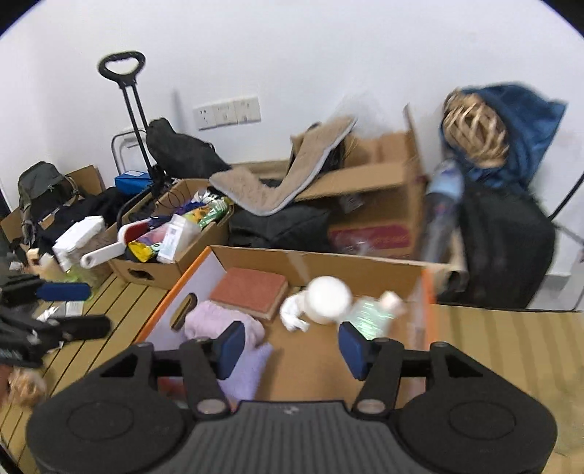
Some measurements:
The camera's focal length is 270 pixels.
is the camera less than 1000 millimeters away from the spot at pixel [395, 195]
Yes
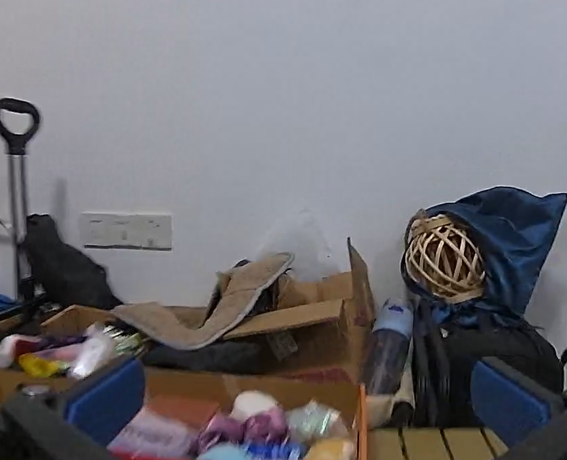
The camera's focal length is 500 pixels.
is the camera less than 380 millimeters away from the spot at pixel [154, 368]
No
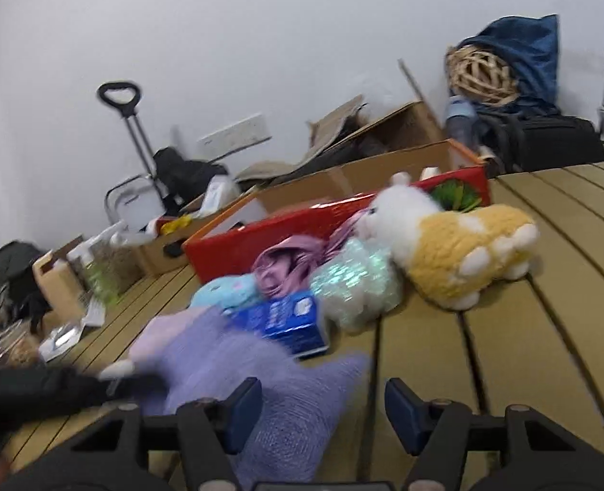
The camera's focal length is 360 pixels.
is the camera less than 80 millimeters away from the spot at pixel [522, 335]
No
